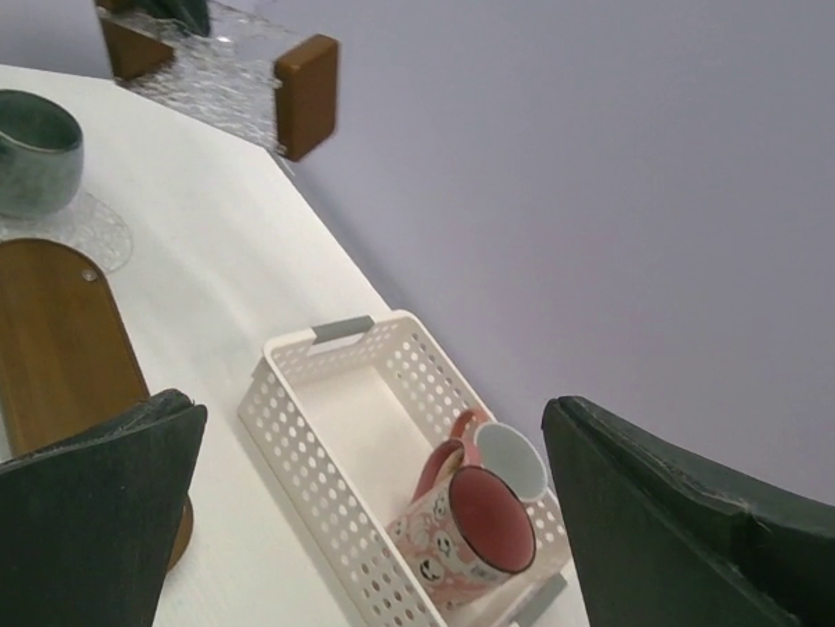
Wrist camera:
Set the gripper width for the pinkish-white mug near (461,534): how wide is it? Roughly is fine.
about 10 cm

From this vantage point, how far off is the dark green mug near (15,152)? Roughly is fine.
about 48 cm

